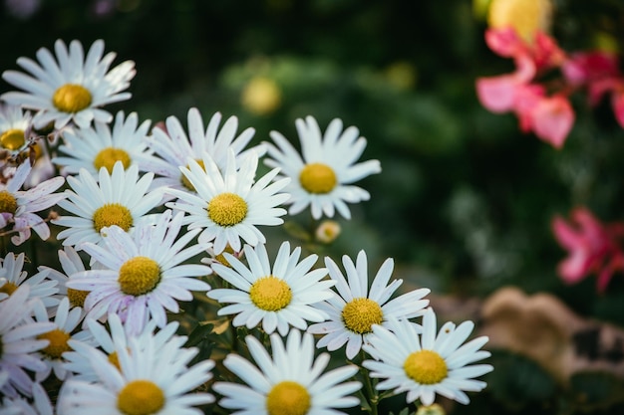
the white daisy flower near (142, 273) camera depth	13 in
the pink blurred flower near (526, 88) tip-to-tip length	3 in
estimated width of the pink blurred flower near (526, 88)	2 in
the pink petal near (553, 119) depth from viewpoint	20 in
